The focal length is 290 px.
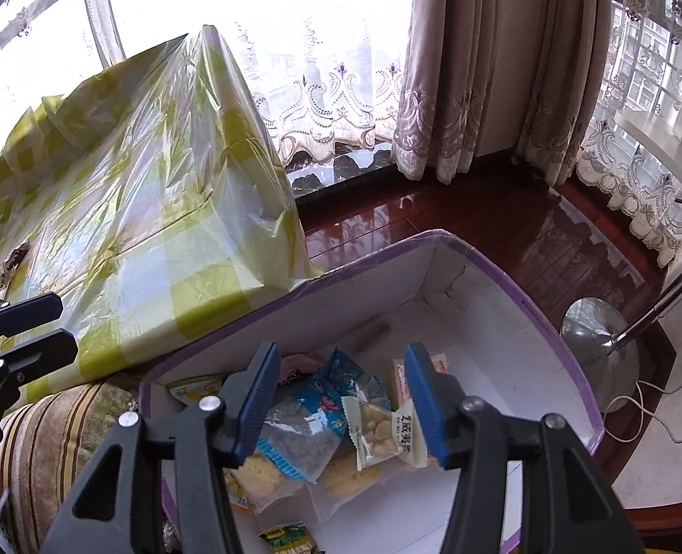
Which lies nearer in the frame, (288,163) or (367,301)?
(367,301)

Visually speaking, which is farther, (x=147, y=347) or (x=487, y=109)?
(x=487, y=109)

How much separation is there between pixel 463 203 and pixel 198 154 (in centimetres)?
118.0

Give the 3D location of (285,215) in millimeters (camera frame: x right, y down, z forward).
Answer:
(-45, -50, 229)

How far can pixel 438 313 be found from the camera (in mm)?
320

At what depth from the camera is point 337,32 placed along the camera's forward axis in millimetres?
684

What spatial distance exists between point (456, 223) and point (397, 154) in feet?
1.22

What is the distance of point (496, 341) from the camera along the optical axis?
0.821 feet

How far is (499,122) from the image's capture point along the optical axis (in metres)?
1.04

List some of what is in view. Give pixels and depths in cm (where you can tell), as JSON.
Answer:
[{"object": "grey sachet", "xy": [305, 434], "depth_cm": 20.7}, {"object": "green garlic-pea packet", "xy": [291, 546]}, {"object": "orange-white packet", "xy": [402, 381]}]

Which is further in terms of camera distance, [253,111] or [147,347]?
[253,111]

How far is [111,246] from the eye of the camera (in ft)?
0.76

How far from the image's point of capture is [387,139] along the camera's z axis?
1091mm

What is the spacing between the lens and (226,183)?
0.726 ft

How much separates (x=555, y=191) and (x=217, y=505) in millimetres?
1832

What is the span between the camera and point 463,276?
0.26 metres

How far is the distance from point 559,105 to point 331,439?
1.41 metres

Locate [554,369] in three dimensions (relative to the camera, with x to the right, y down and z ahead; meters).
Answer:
(0.178, 0.078, 0.186)
